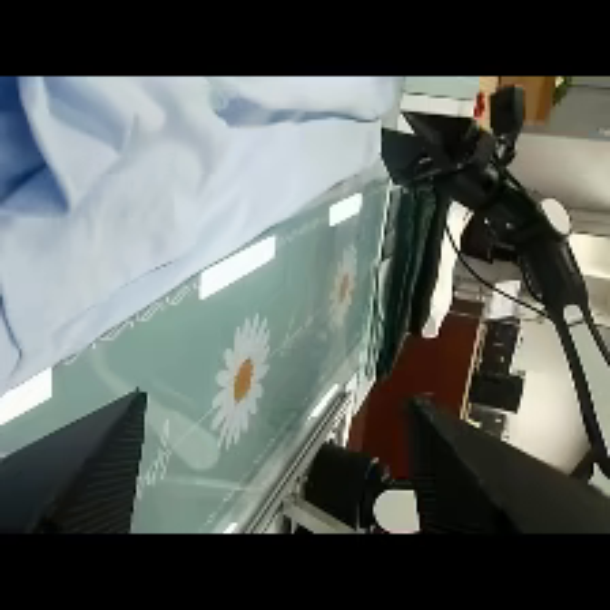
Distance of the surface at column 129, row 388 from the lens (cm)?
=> 39 cm
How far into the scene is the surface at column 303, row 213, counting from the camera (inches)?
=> 24 in
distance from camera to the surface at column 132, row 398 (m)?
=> 0.11 m
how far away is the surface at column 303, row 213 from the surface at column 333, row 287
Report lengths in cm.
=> 18 cm
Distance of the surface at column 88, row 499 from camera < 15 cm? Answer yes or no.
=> yes
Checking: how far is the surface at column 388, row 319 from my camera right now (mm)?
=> 1103 mm
